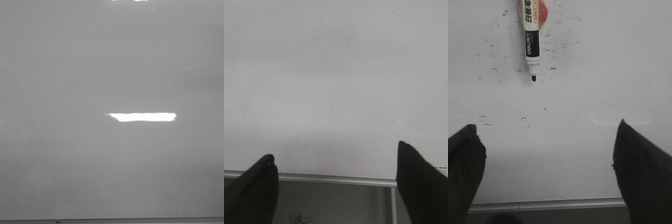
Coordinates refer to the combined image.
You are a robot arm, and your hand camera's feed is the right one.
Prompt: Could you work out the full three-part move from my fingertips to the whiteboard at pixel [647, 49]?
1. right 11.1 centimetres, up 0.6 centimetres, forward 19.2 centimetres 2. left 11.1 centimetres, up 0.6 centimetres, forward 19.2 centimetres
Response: 1.

